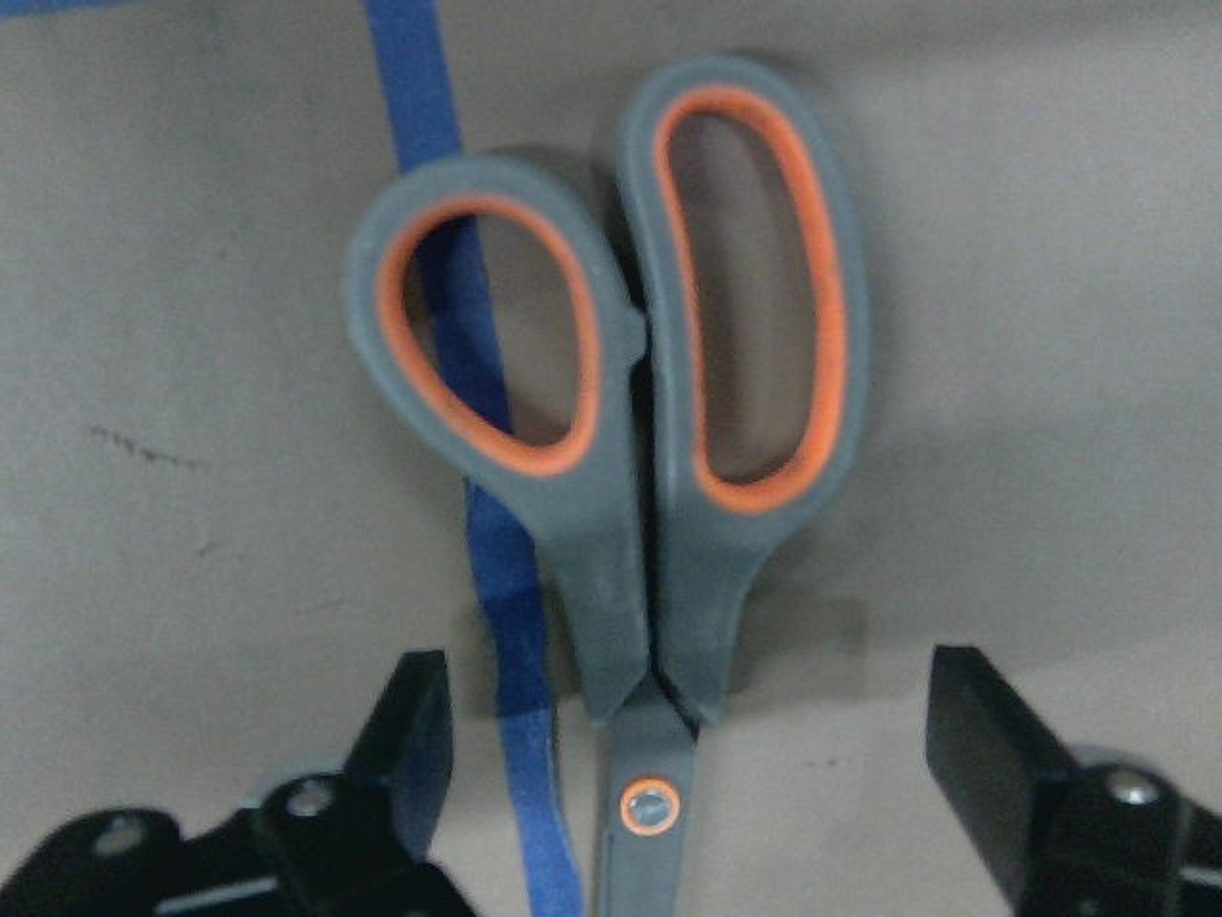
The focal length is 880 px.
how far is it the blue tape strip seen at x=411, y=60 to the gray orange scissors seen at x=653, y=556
8.6 cm
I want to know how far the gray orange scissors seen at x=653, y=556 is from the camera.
14.6 cm
